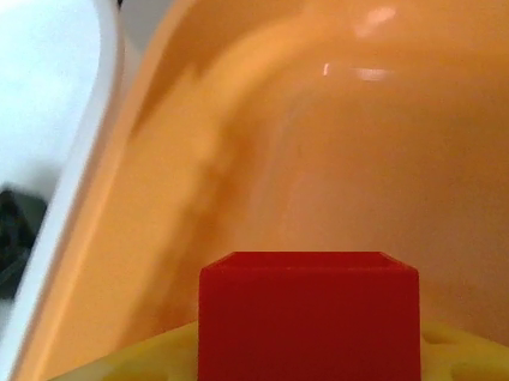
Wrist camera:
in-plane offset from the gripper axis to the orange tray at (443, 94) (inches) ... right 1.9; up 0.9
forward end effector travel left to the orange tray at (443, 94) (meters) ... 0.091
